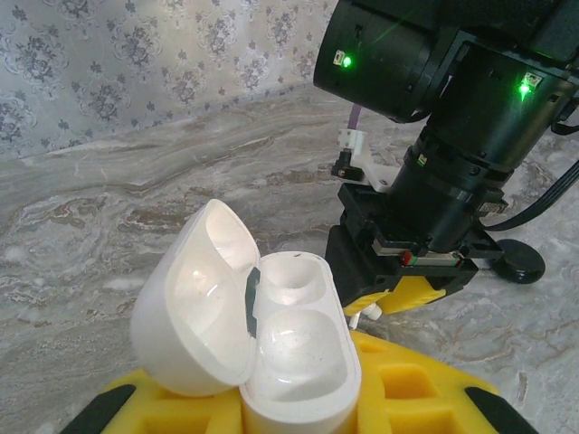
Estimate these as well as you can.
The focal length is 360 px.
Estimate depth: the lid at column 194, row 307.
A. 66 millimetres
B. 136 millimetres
A
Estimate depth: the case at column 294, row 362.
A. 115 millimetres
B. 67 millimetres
B
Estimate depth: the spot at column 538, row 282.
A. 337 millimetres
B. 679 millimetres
A
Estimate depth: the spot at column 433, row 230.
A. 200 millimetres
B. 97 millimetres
A
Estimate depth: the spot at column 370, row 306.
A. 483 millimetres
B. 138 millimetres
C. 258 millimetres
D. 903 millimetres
C
